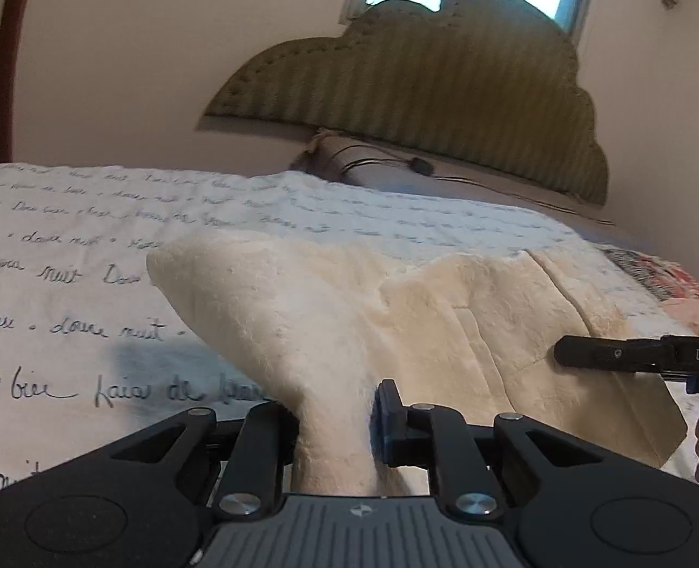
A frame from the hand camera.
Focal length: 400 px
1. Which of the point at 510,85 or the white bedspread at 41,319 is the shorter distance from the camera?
white bedspread at 41,319
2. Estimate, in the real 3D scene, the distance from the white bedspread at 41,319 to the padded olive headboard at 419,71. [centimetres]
143.4
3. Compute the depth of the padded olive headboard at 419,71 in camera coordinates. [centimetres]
131.8
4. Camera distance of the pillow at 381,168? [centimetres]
106.6
